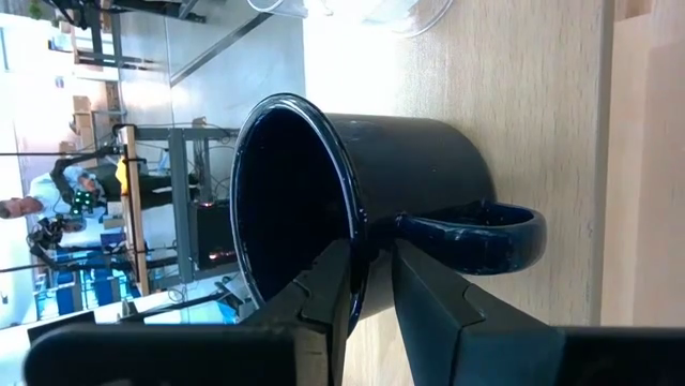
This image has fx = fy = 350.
Operator: Based on the image, should the gripper go left or right to retreat from the handle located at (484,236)?
Robot: left
Operator: Which direction, right or left, would a robot push the black mug to get it to the handle?
Robot: right
Operator: Taking the black mug as the starting point, is the handle up or down in the frame?
Robot: down
